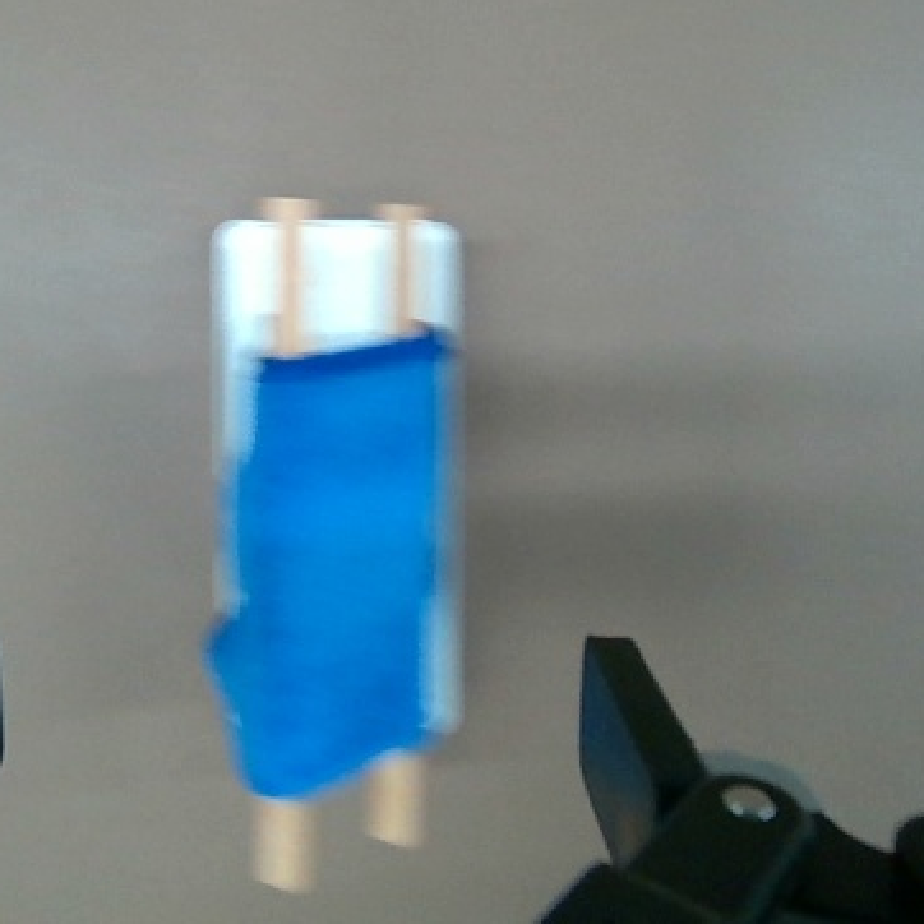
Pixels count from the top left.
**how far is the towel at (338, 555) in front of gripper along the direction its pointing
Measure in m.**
0.175 metres.

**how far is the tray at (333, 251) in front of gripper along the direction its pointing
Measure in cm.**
26.3 centimetres.

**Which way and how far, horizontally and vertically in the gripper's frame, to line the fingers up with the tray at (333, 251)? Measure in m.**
Right 0.002 metres, then up 0.070 metres.

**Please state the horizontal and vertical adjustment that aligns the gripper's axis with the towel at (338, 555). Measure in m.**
Right 0.005 metres, then down 0.033 metres.

